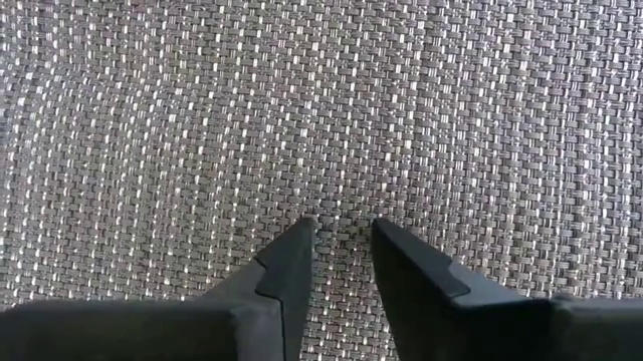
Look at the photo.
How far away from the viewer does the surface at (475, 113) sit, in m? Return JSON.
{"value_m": 0.110}
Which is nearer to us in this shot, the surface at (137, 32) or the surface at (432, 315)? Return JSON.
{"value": "surface at (432, 315)"}
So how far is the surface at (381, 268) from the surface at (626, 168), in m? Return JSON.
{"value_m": 0.089}
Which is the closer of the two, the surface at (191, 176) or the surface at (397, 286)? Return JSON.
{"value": "surface at (397, 286)"}
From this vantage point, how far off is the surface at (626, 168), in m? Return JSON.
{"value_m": 0.106}
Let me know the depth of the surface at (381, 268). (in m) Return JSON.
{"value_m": 0.093}
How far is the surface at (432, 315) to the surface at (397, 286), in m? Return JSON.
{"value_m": 0.018}
